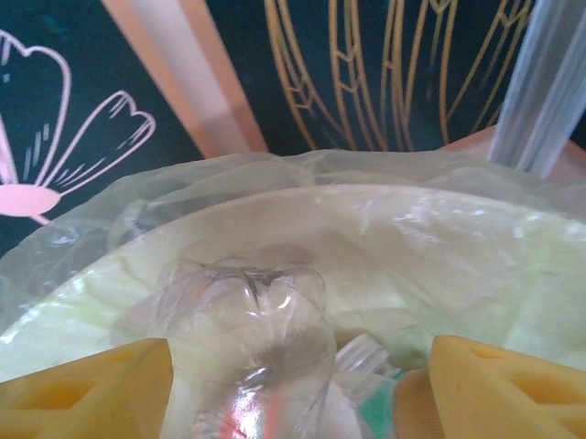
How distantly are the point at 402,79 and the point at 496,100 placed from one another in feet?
0.365

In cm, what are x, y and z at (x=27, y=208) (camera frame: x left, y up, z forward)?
(17.4, 1.0, 23.4)

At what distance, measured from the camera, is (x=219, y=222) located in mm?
113

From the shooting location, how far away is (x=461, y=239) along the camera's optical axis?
0.338ft

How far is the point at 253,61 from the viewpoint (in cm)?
21.0

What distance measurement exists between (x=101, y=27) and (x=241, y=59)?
72 millimetres

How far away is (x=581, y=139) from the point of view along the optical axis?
30.3 cm

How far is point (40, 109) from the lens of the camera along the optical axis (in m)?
0.190

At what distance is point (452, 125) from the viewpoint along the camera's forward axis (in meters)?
0.318

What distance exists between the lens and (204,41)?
0.192m

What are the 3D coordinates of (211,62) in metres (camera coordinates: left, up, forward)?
(0.046, 0.090, 0.202)

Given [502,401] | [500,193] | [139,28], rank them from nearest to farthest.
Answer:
[502,401]
[500,193]
[139,28]

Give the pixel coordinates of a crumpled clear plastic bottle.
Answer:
[248,339]

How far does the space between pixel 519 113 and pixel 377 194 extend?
0.282 m

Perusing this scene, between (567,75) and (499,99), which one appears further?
(499,99)

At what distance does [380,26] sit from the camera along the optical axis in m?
0.220

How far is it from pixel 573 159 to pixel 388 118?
0.180 metres

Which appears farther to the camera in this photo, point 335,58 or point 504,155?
point 504,155
